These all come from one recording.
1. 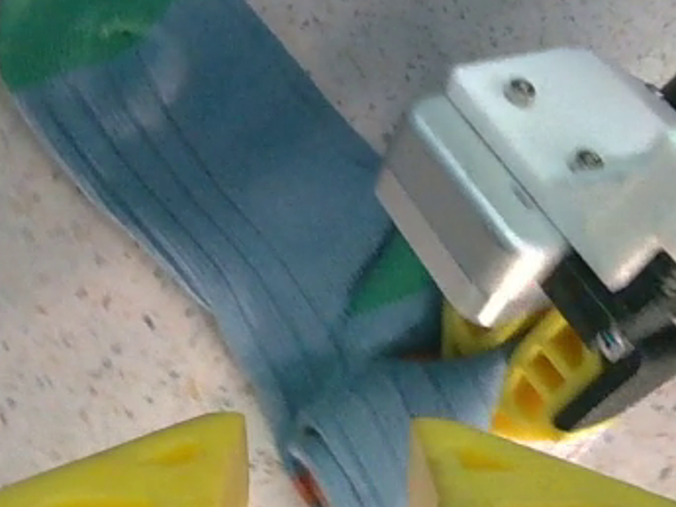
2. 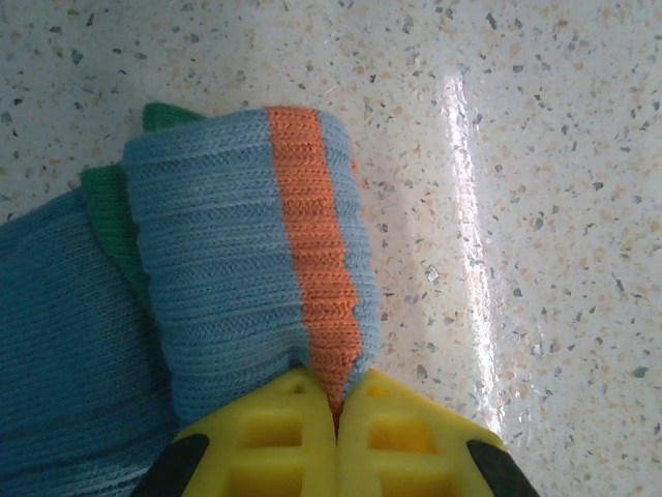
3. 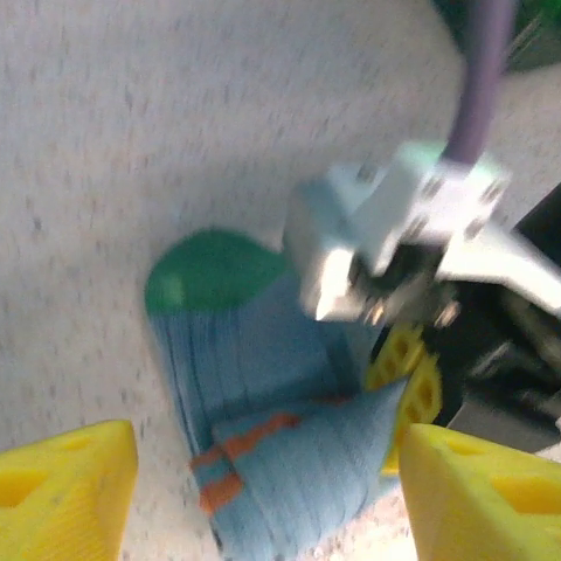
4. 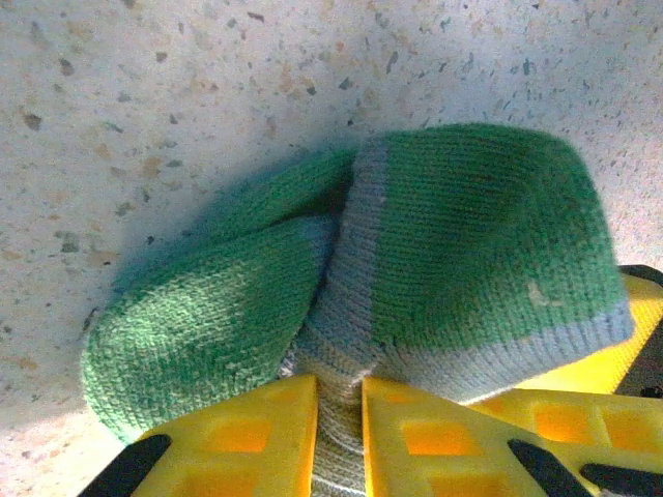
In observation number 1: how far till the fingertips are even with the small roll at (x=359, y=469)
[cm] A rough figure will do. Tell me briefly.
9 cm in the pointing direction.

